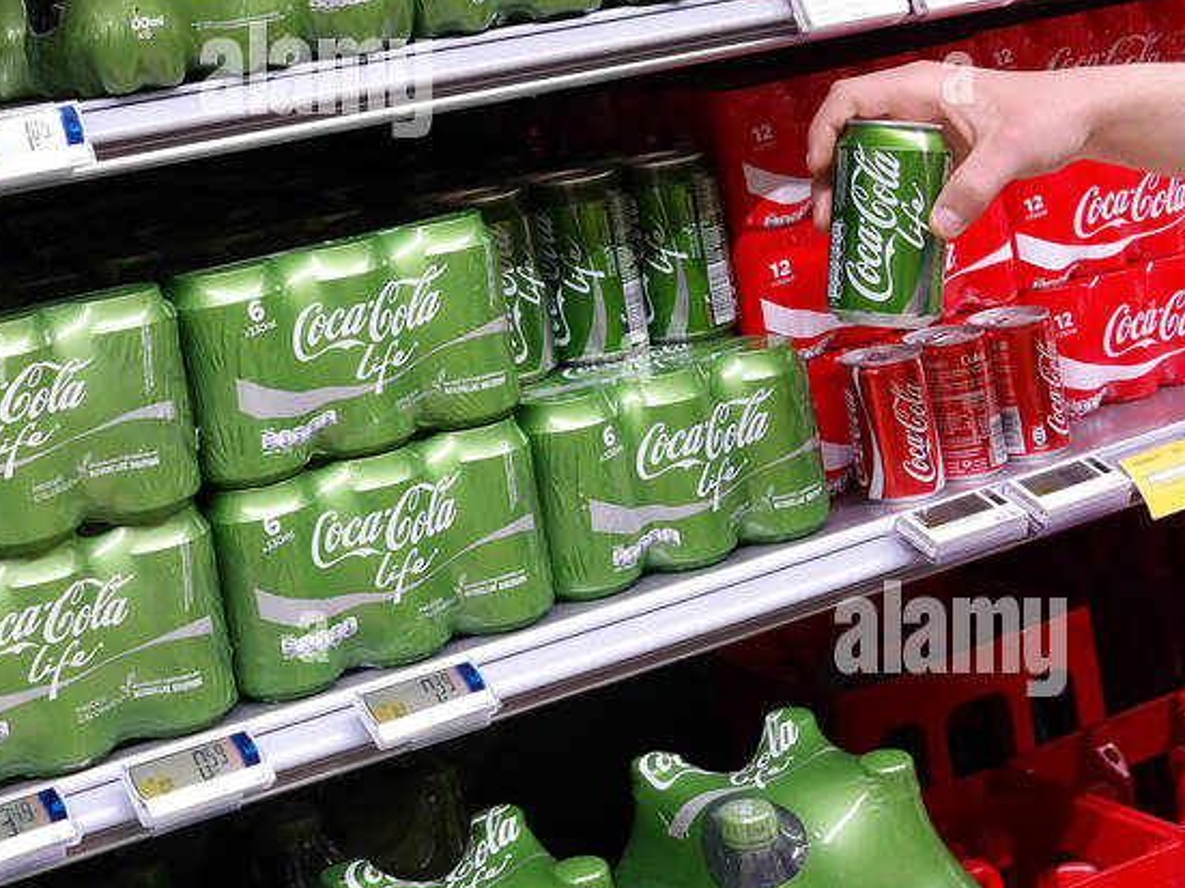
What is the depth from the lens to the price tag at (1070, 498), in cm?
216.2
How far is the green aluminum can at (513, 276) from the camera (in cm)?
212.7
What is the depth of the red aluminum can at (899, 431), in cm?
218.0
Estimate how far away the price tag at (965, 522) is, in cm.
209.8
